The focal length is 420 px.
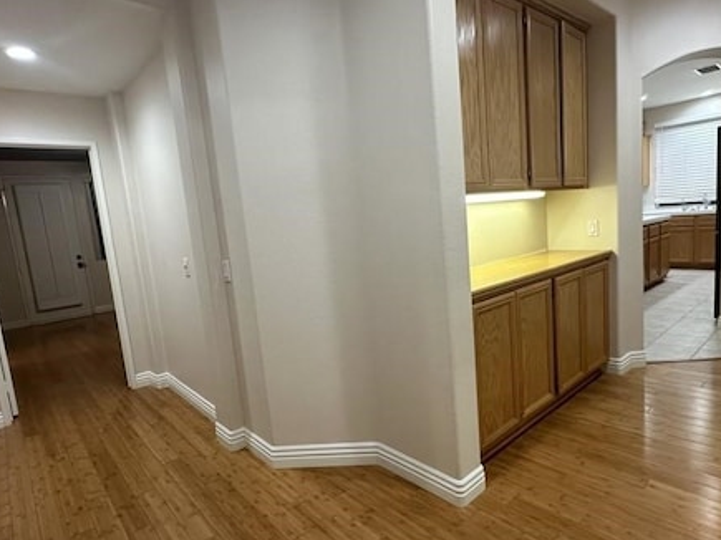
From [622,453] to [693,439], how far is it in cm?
43

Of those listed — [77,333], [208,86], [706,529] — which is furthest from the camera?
[77,333]

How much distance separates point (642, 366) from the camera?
330 centimetres

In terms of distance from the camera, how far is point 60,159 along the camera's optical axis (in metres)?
6.77

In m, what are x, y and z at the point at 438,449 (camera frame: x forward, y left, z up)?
(2.00, -0.37, -0.86)

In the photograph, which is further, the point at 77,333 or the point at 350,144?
the point at 77,333

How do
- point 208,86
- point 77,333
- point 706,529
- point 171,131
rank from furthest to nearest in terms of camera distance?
point 77,333
point 171,131
point 208,86
point 706,529

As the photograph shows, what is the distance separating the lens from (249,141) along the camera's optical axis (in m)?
2.13

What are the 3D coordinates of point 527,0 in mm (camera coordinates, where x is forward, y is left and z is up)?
(2538, -990, 1588)

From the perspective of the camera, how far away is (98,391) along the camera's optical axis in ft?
12.5

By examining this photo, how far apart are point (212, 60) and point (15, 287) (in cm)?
664

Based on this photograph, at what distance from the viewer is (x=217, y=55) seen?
213 cm

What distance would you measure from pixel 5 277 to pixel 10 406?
4377 mm

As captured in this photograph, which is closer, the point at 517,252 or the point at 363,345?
the point at 363,345

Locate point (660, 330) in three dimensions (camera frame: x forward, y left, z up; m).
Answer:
(4.14, -2.94, -0.60)

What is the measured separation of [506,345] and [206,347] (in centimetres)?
195

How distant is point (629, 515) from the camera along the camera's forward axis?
1781 millimetres

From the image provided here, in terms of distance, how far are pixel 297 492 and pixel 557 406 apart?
173cm

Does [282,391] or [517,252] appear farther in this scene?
[517,252]

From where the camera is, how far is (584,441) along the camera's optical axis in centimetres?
236

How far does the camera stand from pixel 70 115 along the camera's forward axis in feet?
11.6

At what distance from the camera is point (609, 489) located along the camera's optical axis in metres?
1.95

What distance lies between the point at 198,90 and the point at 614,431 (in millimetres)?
3059
